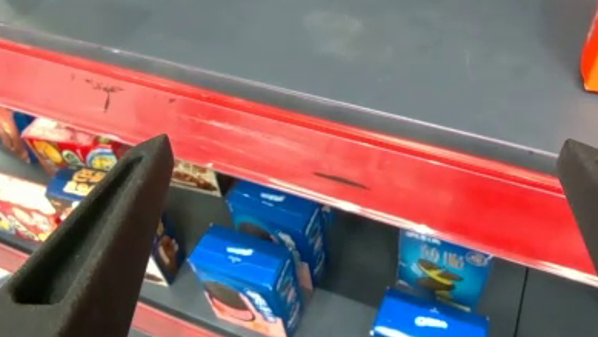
Distance from camera: which is greater, the surface at (285,54) or the surface at (263,240)?
Answer:
the surface at (263,240)
Distance from camera: which is greater, the surface at (248,280) or the surface at (274,119)?
Answer:
the surface at (248,280)
Distance from camera: which is greater, the surface at (51,113) or the surface at (504,117)?
Answer:
the surface at (51,113)
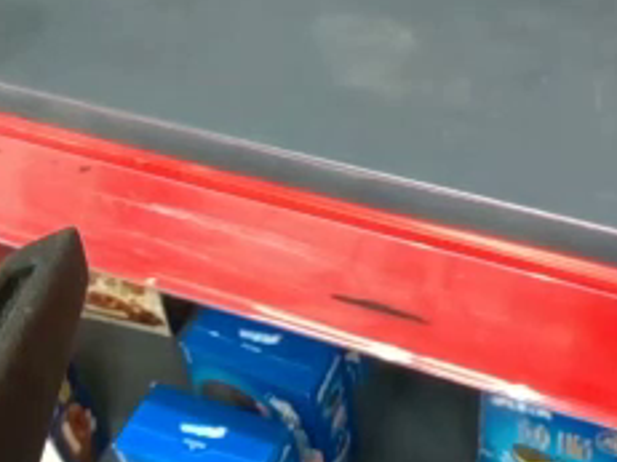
Distance from camera: which is greater, the surface at (596,28) or the surface at (540,337)?
Answer:
the surface at (596,28)
Distance from camera: which is greater, the surface at (110,372) or the surface at (337,156)?
Answer:
the surface at (110,372)
Distance from camera: which is greater, the surface at (567,308) or the surface at (193,439)?
Answer:
the surface at (193,439)
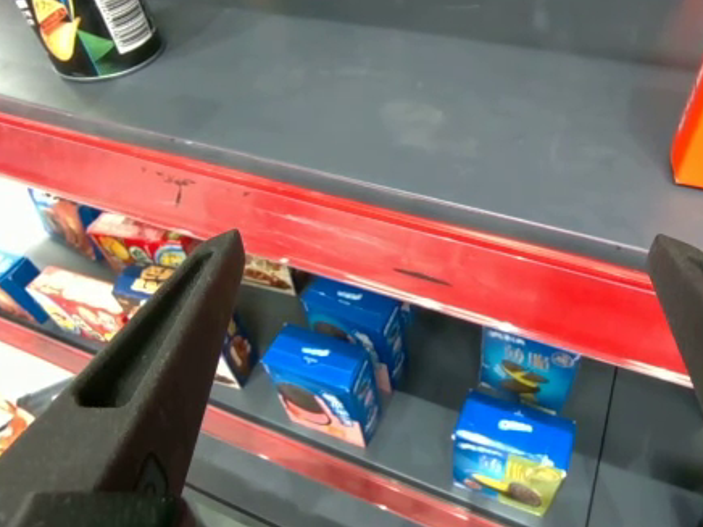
Distance from camera: which is greater, the surface at (105,49) or the surface at (557,232)?
Answer:
the surface at (105,49)
Distance from camera: which is greater, the surface at (542,137) or the surface at (513,374)?
Answer:
the surface at (513,374)
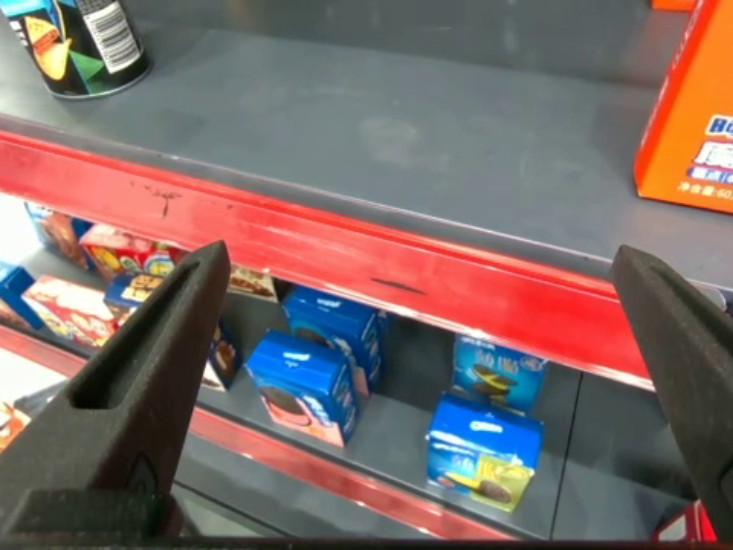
Distance from camera: which is greater, the surface at (709,200) or the surface at (429,356)?
Answer:
the surface at (429,356)
Distance from camera: which is greater, the surface at (203,265) or the surface at (104,477)?
Answer:
the surface at (203,265)
